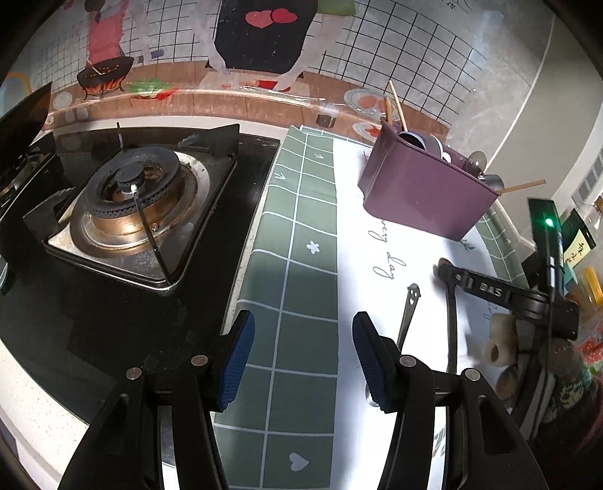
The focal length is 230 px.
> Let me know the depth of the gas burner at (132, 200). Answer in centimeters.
16.5
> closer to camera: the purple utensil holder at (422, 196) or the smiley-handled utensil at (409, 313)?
smiley-handled utensil
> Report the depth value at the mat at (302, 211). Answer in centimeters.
24.9
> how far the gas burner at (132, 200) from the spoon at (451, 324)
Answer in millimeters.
345
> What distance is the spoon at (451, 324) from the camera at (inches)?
8.2
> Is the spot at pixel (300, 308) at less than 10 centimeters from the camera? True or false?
false
